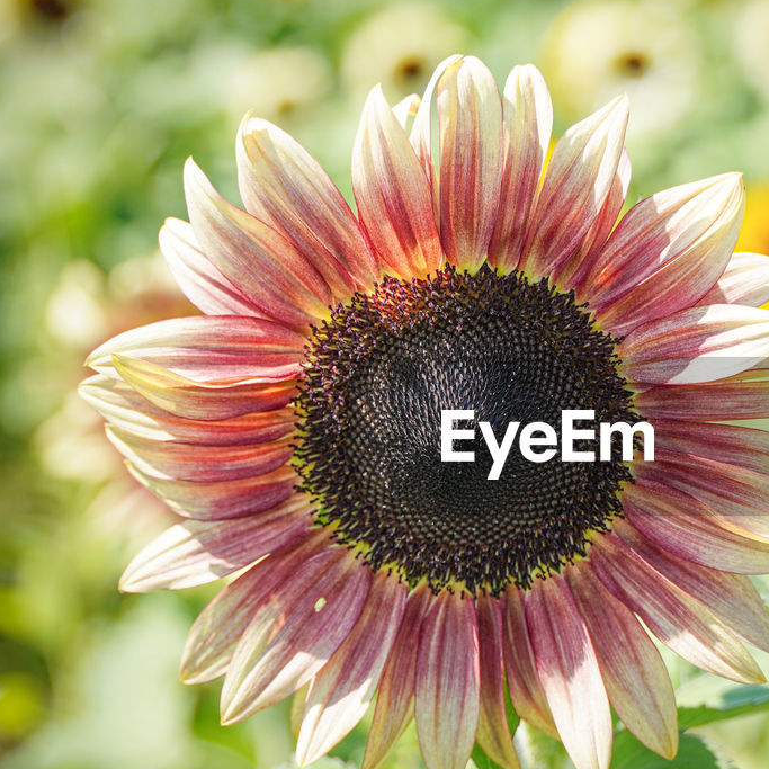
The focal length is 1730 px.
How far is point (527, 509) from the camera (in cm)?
36.0
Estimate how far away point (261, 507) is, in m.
0.359
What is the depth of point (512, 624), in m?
0.362
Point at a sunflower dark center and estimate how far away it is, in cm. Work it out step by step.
Position in the image: (407, 404)
Opposite edges: (325, 323), (588, 534)
Size in pixels = √((588 − 325)² + (534 − 323)²) = 337 px
True size ≈ 7.0 cm
Depth = focal length × true size ÷ size in pixels = 1730 × 7.0 ÷ 337 = 35.9 cm
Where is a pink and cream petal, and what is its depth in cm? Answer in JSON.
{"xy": [571, 677], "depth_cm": 35.0}
